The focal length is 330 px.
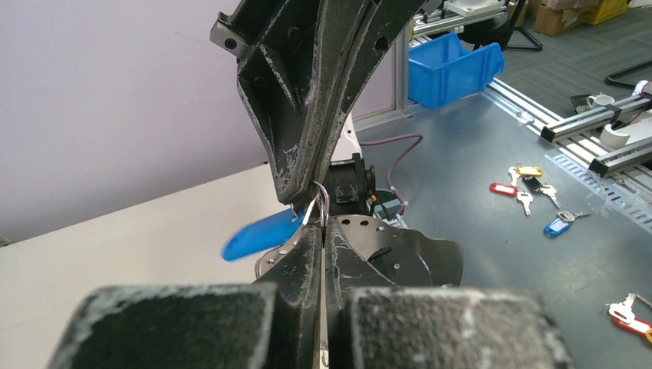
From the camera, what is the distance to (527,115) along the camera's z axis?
2.506ft

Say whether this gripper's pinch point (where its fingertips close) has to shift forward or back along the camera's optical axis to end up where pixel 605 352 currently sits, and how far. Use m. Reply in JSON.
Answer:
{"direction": "forward", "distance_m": 0.260}

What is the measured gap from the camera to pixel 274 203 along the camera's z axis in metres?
0.692

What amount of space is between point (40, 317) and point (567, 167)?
1.002m

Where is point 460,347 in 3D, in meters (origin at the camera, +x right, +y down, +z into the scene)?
(0.012, 0.015, 0.030)

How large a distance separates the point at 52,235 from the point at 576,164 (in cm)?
109.9

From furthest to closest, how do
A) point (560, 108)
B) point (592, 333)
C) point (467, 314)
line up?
1. point (560, 108)
2. point (592, 333)
3. point (467, 314)

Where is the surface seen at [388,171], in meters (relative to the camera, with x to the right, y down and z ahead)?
(0.129, -0.029, 0.701)

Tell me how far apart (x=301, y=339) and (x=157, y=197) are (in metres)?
0.888

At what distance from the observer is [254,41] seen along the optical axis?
0.172m

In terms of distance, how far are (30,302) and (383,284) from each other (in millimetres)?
783

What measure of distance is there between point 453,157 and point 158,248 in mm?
632

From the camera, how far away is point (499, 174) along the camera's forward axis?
2.127 feet

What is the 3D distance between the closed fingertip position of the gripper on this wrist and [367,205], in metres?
0.385

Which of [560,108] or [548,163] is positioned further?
[560,108]

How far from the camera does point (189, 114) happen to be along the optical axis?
28.48 inches

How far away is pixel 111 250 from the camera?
0.660m

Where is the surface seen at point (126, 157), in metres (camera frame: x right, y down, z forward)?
(-0.455, -0.063, 0.742)

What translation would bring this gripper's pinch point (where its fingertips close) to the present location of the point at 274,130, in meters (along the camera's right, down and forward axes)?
(-0.024, -0.044, 0.006)

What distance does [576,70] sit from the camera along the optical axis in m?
2.264

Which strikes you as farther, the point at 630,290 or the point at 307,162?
the point at 630,290

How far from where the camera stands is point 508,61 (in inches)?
98.09

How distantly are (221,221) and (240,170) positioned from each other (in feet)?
0.702

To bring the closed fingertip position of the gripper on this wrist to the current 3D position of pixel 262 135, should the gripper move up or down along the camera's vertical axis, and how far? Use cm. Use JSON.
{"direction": "up", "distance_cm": 4.1}

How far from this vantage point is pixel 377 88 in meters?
0.816

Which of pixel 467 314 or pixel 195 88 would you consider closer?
pixel 467 314

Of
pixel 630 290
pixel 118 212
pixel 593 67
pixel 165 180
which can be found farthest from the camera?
pixel 593 67
